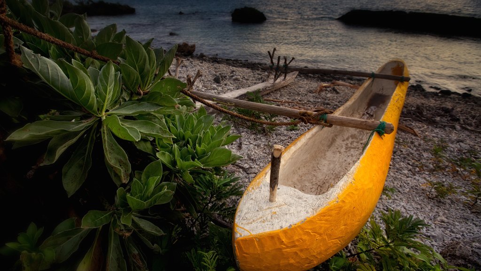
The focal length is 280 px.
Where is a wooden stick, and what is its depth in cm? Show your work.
Pixel: (297, 113)
Opposite edges: (192, 92), (392, 130)
Size in pixels = sqrt((392 - 192)^2 + (130 - 92)^2) = 204 px
Real size: about 123.7 cm
Distance from the camera = focal length * real size / size in pixels = 280 * 123.7 / 204 = 169.8 cm
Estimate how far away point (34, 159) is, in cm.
94.9
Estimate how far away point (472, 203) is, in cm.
189.7
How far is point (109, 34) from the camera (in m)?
1.107
